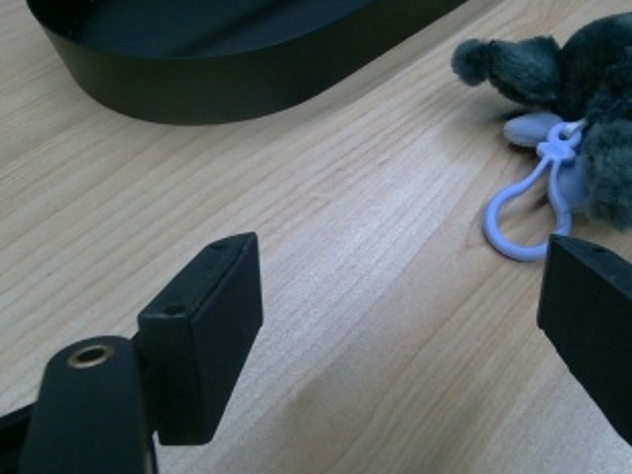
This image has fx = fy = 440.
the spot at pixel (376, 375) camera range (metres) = 0.124
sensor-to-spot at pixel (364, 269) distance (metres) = 0.144
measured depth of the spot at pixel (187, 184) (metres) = 0.170
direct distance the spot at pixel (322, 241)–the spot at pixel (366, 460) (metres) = 0.069
